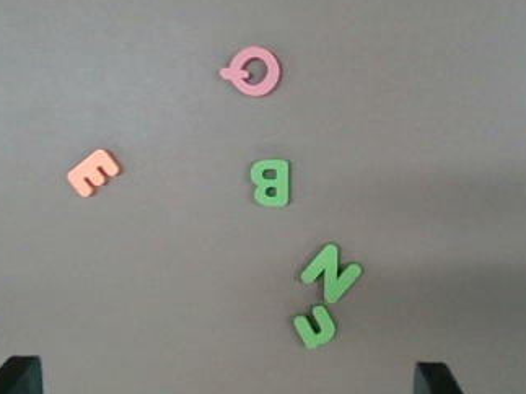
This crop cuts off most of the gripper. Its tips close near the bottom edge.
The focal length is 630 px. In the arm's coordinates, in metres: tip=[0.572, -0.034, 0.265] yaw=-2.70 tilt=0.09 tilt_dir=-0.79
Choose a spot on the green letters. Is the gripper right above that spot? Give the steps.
Green letters: pixel (331, 274)
Where the gripper would land: (267, 243)
Offset right in the image ≈ 0.042 m
Offset up in the image ≈ -0.020 m
Image right, in the arm's axes = (cos(yaw), sin(yaw)) = (cos(-2.70), sin(-2.70)) = (-0.904, -0.427)
Image up, in the arm's axes = (-sin(yaw), cos(yaw)) = (0.427, -0.904)
Move = offset right · image right + offset up · image up = 0.042 · (-0.904, -0.427) + (-0.020) · (0.427, -0.904) = (-0.047, 0.000) m
New position = tip + move = (0.572, -0.034) + (-0.047, 0.000) = (0.525, -0.034) m
Length of the move = √((-0.047)² + 0.000²) = 0.047 m
Lined up (within 0.02 m)? 0.047 ≥ 0.02, so no
